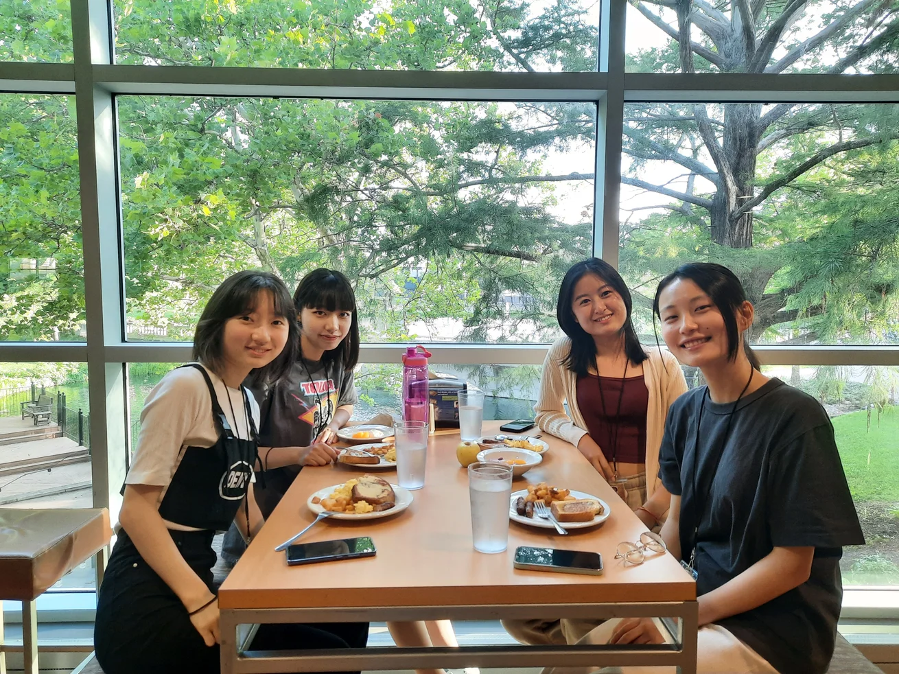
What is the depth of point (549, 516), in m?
1.131
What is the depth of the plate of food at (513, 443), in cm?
164.6
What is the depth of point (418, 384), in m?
1.775
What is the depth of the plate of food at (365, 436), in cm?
176.2
